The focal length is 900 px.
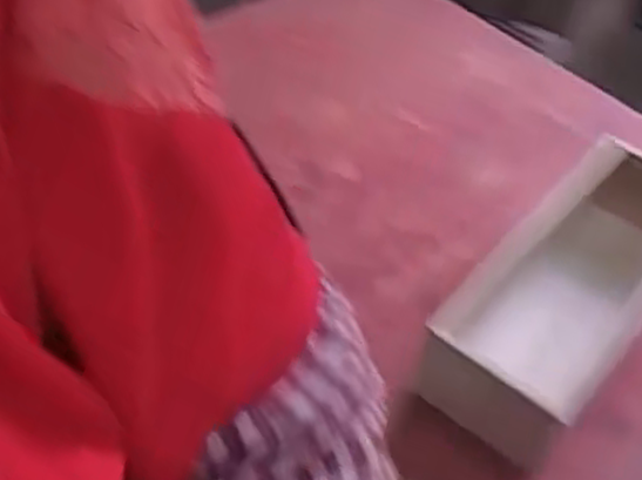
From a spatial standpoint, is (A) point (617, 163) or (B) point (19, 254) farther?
(A) point (617, 163)

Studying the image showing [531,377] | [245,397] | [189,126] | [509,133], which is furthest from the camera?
[509,133]

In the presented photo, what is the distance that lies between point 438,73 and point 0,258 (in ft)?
3.43

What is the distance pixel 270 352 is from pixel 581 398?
0.57 metres

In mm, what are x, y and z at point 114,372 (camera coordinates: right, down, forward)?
(-57, 37, 251)

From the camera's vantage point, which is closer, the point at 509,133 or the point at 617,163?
the point at 617,163

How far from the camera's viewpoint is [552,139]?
1.10 metres

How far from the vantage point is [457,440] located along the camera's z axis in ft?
2.62

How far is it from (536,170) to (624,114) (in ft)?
0.53

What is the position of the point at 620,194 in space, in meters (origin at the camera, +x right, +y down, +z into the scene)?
(0.320, -0.049, 0.962)

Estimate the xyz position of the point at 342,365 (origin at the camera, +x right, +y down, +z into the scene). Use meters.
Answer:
(0.007, 0.043, 0.313)

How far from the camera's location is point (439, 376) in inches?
30.76

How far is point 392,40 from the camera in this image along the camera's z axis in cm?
124.8

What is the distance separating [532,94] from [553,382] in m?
0.49

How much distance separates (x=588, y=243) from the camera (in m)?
0.95

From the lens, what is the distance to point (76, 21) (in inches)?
8.13

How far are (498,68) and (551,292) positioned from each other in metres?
0.44

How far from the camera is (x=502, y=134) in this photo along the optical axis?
1.11 metres

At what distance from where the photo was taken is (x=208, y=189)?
0.27 m

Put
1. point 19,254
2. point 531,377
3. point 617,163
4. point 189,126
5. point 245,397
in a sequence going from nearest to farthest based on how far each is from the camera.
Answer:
point 19,254 → point 189,126 → point 245,397 → point 531,377 → point 617,163

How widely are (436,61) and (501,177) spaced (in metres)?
0.24

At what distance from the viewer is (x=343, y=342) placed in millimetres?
320

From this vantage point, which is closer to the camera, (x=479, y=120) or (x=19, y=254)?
(x=19, y=254)
